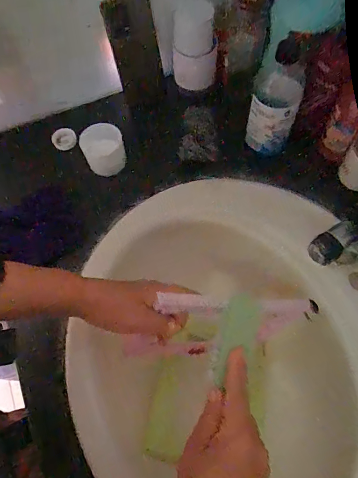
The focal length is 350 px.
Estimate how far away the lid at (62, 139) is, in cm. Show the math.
Edges: (50, 139), (77, 139)
True size ~ 4.6 cm
Apparent size = 77 - 50 = 27 px
Distance from the camera = focal length * true size / apparent size = 350 * 4.6 / 27 = 59.6 cm
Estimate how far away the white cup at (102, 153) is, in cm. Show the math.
Edges: (102, 123), (102, 176)
True size ~ 8.6 cm
Apparent size = 176 - 123 = 53 px
Distance from the camera = focal length * true size / apparent size = 350 * 8.6 / 53 = 56.8 cm
